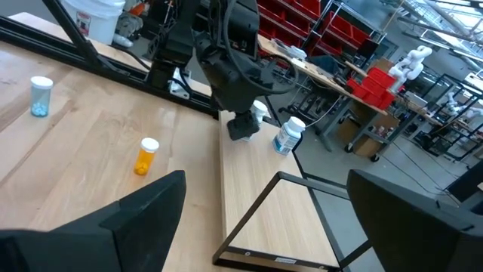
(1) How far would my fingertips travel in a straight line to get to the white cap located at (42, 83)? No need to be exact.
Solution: Approximately 42 cm.
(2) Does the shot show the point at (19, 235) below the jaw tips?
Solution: Yes.
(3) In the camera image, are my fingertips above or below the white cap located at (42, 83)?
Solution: Below.
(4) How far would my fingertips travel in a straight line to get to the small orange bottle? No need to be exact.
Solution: Approximately 30 cm.
